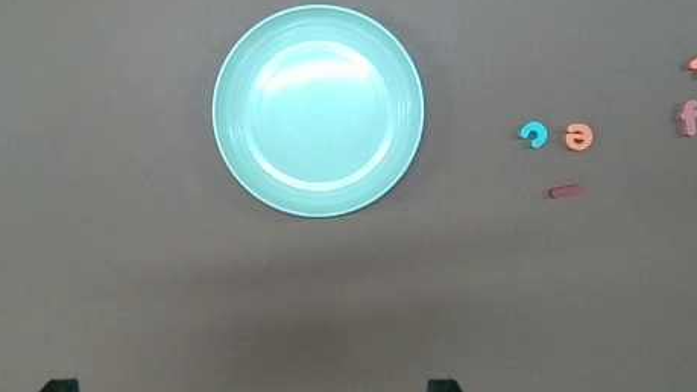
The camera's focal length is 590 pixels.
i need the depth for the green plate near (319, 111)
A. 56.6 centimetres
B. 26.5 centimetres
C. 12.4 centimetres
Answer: A.
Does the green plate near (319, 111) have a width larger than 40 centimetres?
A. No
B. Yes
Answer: A.
